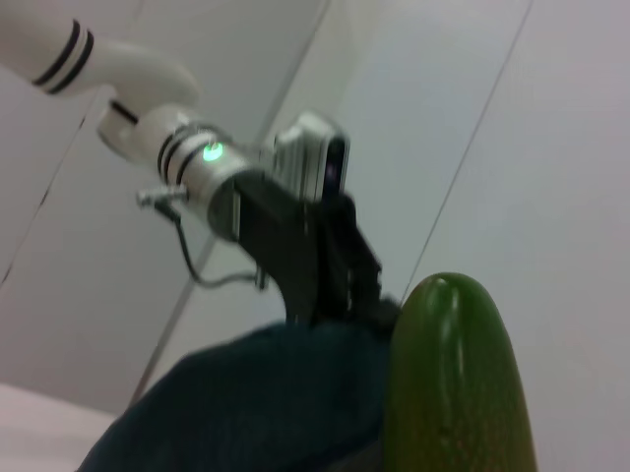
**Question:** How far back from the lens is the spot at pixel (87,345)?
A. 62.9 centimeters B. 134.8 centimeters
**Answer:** B. 134.8 centimeters

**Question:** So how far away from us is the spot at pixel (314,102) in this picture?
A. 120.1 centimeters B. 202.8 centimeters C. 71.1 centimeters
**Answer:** A. 120.1 centimeters

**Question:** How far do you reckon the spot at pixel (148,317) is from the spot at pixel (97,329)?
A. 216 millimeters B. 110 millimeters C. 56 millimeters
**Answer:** B. 110 millimeters

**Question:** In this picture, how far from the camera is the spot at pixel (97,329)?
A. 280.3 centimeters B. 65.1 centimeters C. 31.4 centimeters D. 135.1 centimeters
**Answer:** D. 135.1 centimeters

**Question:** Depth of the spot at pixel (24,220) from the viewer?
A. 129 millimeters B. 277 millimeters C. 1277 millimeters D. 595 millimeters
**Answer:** C. 1277 millimeters

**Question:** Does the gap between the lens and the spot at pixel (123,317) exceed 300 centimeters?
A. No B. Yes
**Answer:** A. No

